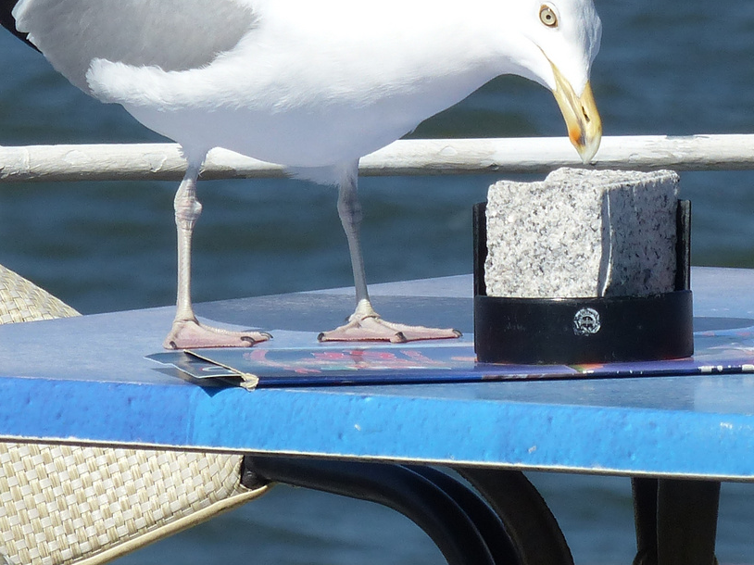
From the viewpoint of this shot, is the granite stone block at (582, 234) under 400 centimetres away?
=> yes
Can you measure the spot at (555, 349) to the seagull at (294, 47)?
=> approx. 28 centimetres
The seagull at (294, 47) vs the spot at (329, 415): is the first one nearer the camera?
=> no
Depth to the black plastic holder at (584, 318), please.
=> approx. 178 centimetres
